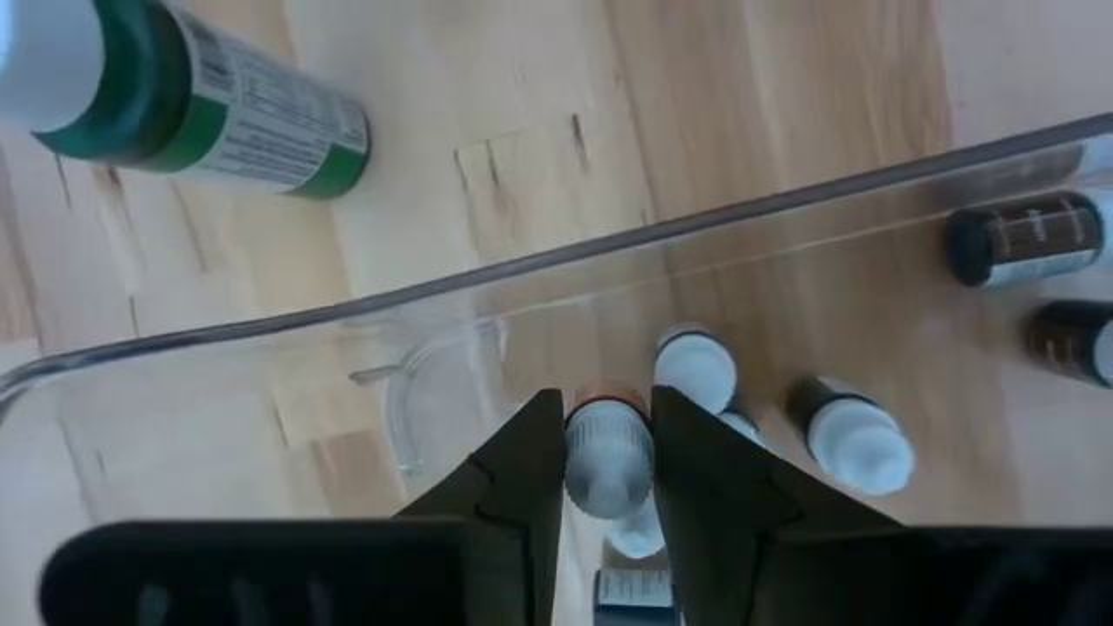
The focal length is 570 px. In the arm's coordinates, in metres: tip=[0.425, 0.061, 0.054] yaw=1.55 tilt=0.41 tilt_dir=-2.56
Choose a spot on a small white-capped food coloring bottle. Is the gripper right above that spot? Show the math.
Small white-capped food coloring bottle: pixel (607, 465)
Going straight down, the gripper lands at: (613, 416)
Offset right in the picture: about 0.002 m
Offset up in the picture: about -0.005 m
Picture right, in the arm's axes = (cos(yaw), sin(yaw)) = (cos(1.55), sin(1.55)) = (0.021, 1.000)
Picture up, in the arm's axes = (-sin(yaw), cos(yaw)) = (-1.000, 0.021)
Move = offset right * picture right + offset up * picture up = 0.002 * (0.021, 1.000) + (-0.005) * (-1.000, 0.021) = (0.005, 0.002) m
Target = tip + move = (0.425, 0.061) + (0.005, 0.002) = (0.430, 0.063) m
Length of the move = sqrt(0.005^2 + 0.002^2) = 0.005 m
Lined up (within 0.02 m)? 0.005 < 0.02, so yes
